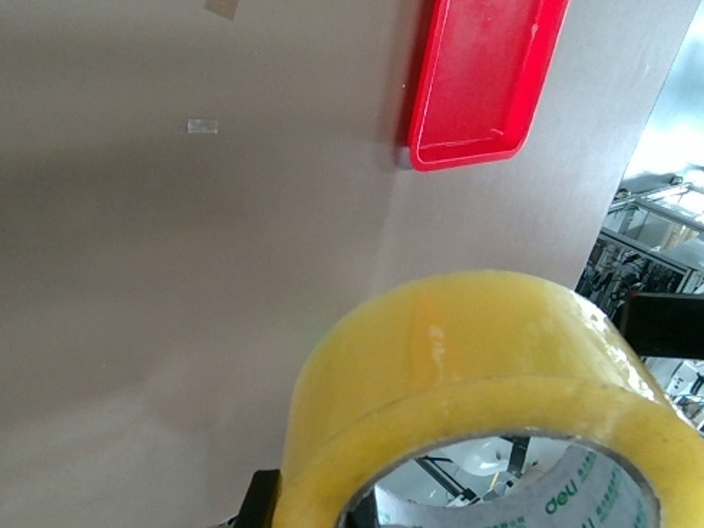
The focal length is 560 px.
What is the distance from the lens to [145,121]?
1.667ft

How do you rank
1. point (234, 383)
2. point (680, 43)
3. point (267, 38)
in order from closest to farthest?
point (267, 38), point (234, 383), point (680, 43)

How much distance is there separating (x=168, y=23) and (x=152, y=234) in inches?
7.81

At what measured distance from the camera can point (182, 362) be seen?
2.185 feet

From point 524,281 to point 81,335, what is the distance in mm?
526

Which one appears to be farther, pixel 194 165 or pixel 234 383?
pixel 234 383

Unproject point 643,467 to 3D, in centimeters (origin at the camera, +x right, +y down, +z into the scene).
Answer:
(6.4, 4.5, 12.0)

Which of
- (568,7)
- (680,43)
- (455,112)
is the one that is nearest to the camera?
(455,112)

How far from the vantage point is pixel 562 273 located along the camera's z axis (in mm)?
1348

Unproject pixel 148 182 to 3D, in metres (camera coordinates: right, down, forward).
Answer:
(-0.196, -0.078, 0.536)

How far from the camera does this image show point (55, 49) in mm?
436

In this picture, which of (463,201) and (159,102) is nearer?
(159,102)

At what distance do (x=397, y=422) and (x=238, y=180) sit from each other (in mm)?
521

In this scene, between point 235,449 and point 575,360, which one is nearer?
point 575,360

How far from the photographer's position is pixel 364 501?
0.137 metres

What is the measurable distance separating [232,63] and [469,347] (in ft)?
1.602

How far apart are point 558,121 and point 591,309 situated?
0.949 m

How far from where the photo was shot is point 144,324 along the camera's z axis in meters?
0.603

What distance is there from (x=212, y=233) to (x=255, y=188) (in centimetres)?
6.9

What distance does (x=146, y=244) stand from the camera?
56.3cm

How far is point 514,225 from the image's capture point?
3.521 ft

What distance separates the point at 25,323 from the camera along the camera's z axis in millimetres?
514

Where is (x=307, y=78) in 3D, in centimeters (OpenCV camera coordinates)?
(-4.8, -19.9, 60.5)
